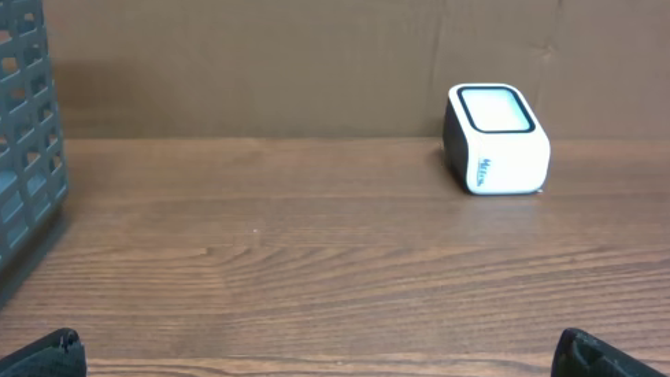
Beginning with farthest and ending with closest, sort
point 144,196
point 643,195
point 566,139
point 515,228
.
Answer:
point 566,139
point 643,195
point 144,196
point 515,228

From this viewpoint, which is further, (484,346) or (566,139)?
(566,139)

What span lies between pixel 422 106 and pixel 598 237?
276 millimetres

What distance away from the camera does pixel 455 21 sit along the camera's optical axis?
56.5 cm

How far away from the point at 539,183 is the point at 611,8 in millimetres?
258

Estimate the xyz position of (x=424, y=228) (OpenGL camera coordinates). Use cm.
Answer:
(8.6, -3.9, -43.6)

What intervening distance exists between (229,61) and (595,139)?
514 millimetres

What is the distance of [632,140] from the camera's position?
25.27 inches

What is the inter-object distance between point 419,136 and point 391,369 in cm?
40.3

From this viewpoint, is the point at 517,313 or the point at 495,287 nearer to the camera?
the point at 517,313

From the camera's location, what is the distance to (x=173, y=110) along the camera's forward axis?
0.61m

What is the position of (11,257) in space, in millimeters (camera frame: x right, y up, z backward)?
(-244, -52, -319)

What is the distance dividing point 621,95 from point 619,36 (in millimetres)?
81

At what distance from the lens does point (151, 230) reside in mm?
416

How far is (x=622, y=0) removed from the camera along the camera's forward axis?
1.845 feet

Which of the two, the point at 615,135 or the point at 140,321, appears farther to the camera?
the point at 615,135

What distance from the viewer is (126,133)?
2.027 feet

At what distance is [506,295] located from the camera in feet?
1.17

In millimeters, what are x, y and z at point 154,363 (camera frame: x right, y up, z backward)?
(-120, -116, -286)

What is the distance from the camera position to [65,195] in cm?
39.8

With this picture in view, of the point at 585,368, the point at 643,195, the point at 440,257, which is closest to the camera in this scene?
the point at 585,368

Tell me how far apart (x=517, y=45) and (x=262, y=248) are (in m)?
0.42

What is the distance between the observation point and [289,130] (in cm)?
62.6
